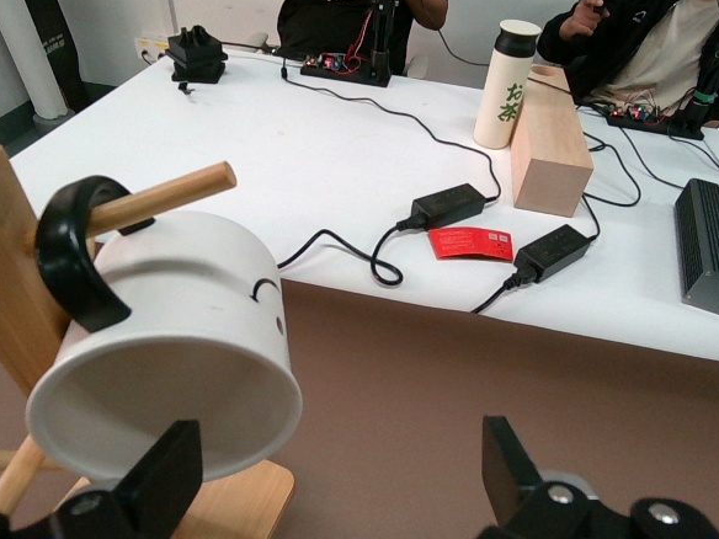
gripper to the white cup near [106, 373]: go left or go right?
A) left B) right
A) left
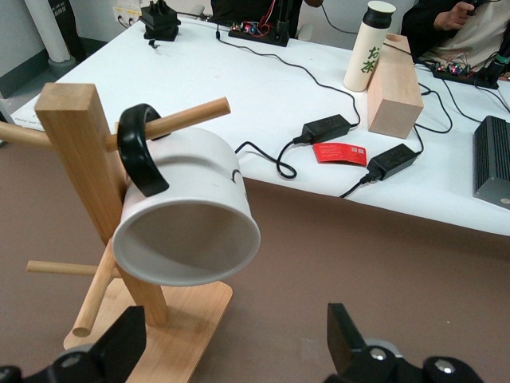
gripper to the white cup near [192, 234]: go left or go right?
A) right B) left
B) left
